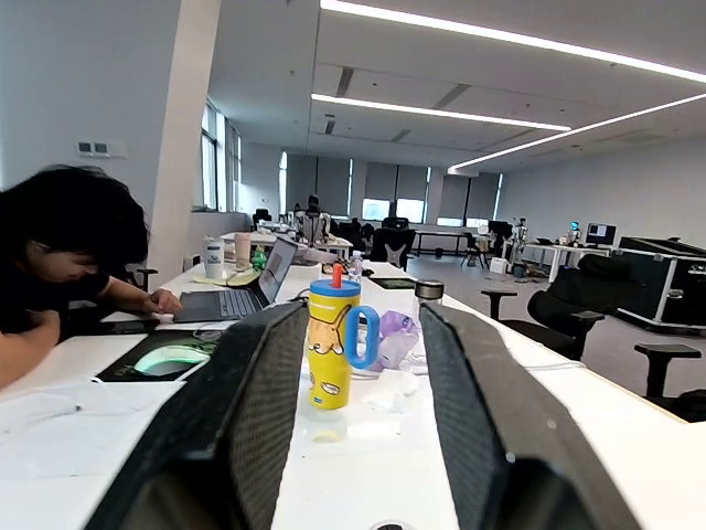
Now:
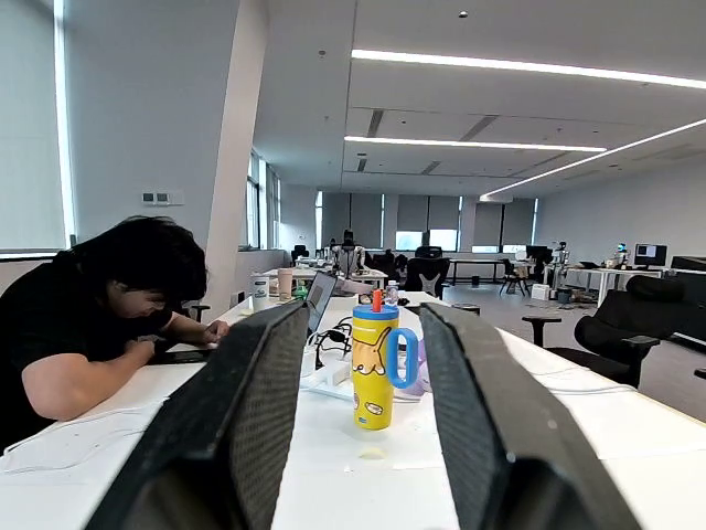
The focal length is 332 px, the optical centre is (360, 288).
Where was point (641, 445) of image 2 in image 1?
[591, 422]
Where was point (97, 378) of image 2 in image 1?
[13, 352]
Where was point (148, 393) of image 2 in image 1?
[76, 369]
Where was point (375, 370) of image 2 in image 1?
[333, 349]
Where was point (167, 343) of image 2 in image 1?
[101, 312]
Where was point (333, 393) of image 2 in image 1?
hidden
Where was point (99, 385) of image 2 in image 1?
[15, 361]
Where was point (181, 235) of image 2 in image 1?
[113, 189]
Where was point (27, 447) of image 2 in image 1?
out of view
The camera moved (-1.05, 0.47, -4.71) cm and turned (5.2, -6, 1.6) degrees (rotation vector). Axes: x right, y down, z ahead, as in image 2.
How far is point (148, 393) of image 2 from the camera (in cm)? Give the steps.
In image 1: (76, 369)
Lens distortion: small
Without the rotation = (76, 369) rotated by (-5.2, 6, -1.6) degrees = (128, 401)
Parallax in x = 128 - 148 = -20 px
Pixels from centre = 128 - 360 = -232 px
Depth = (focal length · move right - pixels from centre · move ahead) / parallax = (332 · (-1.05) - (-232) · (-4.71)) / (-20) = (-348.6 - 1092.72) / (-20) = -1441.32 / (-20) = 72.1 cm
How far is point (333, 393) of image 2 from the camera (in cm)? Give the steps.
In image 1: hidden, so can't triangulate
Depth ≈ 69.8 cm
